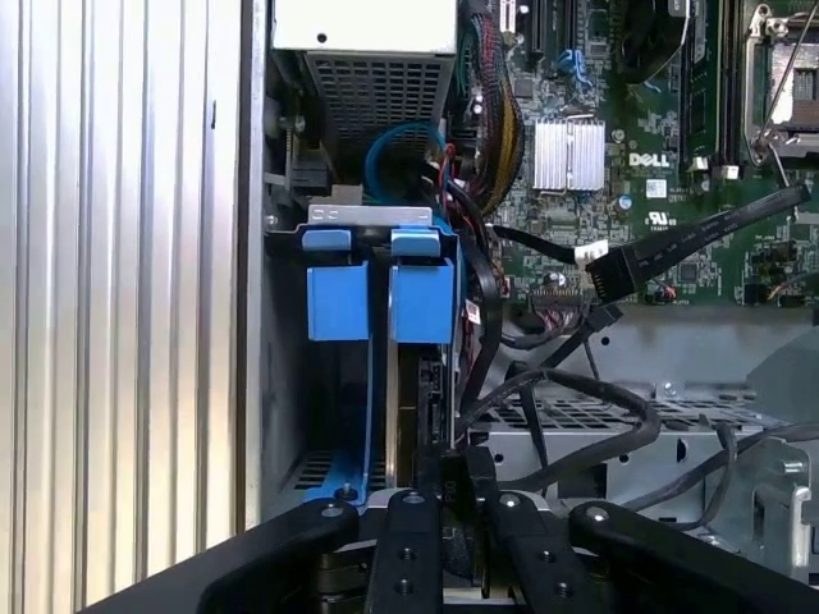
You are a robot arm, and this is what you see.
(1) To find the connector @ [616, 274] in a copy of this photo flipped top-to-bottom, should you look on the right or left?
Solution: Right.
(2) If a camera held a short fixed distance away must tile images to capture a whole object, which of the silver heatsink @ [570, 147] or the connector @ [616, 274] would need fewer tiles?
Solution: The connector.
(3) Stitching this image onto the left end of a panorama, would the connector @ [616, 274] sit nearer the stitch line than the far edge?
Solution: Yes.
